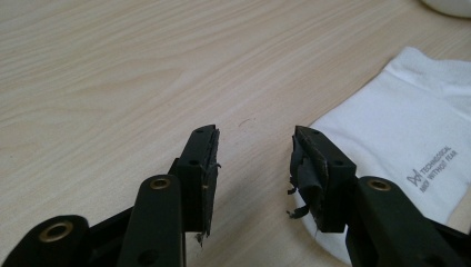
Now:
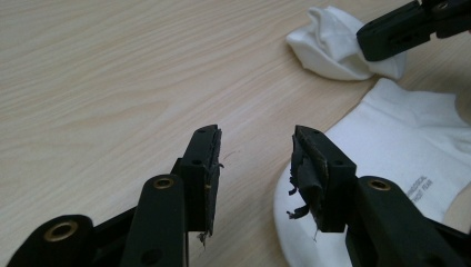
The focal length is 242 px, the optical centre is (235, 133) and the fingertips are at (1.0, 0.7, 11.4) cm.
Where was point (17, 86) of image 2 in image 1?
[30, 52]
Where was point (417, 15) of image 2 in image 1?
out of view
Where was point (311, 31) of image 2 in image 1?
out of view
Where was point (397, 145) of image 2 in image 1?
[419, 115]
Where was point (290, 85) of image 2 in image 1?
[308, 53]
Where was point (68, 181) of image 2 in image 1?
[84, 145]
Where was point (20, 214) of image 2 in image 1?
[39, 173]
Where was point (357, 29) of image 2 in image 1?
out of view
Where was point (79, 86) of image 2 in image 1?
[92, 53]
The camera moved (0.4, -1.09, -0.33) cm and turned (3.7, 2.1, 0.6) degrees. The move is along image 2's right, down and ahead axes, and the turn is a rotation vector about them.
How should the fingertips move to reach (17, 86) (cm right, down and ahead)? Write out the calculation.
Match in image 1: (30, 52)
Lens distortion: small
Without the rotation = (30, 52) rotated by (-3.7, -2.1, -0.6) degrees = (18, 69)
Disparity in y = 69 - 86 = -17 px
Pixels from centre = 69 - 133 = -64 px
Depth = (focal length * move down - pixels from centre * move ahead) / disparity = (242 * (-1.09) - (-64) * (-0.33)) / (-17) = (-263.78 - 21.12) / (-17) = -284.9 / (-17) = 16.8 cm
Right of the camera ≈ -15.3 cm
Down from the camera ≈ -3.3 cm
From the fingertips = (right, down, depth) - fingertips = (-15.3, -3.3, 16.8) - (1.0, 0.7, 11.4) = (-16.3, -4.0, 5.4) cm
Between the fingers? no
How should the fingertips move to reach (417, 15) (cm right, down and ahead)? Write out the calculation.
Match in image 1: out of view, so can't triangulate
Depth by eye ≈ 14.9 cm
Right of the camera ≈ 11.3 cm
Down from the camera ≈ -7.4 cm
From the fingertips = (right, down, depth) - fingertips = (11.3, -7.4, 14.9) - (1.0, 0.7, 11.4) = (10.3, -8.1, 3.5) cm
Between the fingers? no
